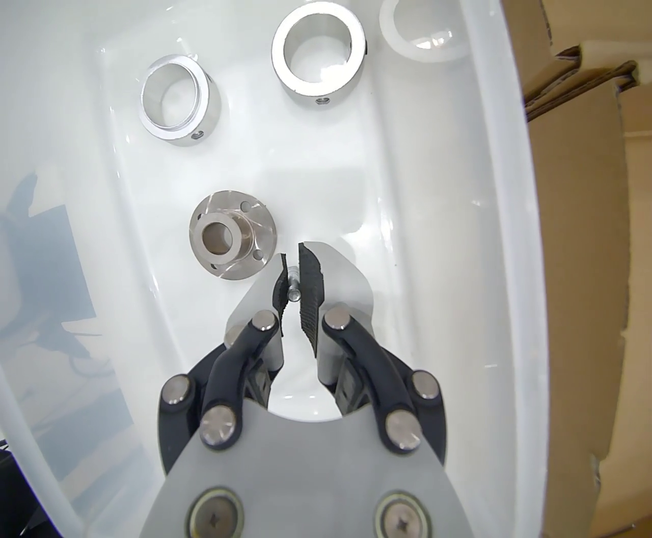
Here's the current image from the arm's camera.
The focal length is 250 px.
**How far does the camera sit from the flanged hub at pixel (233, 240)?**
138 millimeters.

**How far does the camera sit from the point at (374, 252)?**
154 millimeters.

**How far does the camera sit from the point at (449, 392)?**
160 millimeters.

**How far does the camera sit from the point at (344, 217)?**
153 millimeters.

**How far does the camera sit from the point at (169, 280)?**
178 millimeters.

